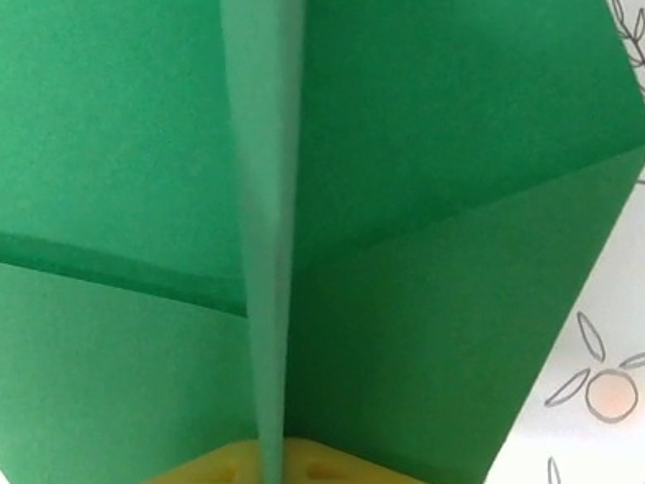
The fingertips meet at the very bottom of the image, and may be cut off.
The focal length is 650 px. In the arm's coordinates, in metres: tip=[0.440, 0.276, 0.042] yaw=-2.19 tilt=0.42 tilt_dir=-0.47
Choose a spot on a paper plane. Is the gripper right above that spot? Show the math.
Paper plane: at (61, 109)
Going straight down, the gripper lands at: (278, 414)
Offset right in the image ≈ -0.023 m
Offset up in the image ≈ 0.050 m
Image right, in the arm's axes = (cos(yaw), sin(yaw)) = (cos(-2.19), sin(-2.19)) = (-0.580, -0.814)
Image up, in the arm's axes = (-sin(yaw), cos(yaw)) = (0.814, -0.580)
Move = offset right × image right + offset up × image up = -0.023 × (-0.580, -0.814) + 0.050 × (0.814, -0.580) = (0.054, -0.010) m
New position = tip + move = (0.440, 0.276) + (0.054, -0.010) = (0.494, 0.266) m
Length of the move = √(0.054² + (-0.010)²) = 0.055 m
Lined up (within 0.02 m)? 0.055 ≥ 0.02, so no
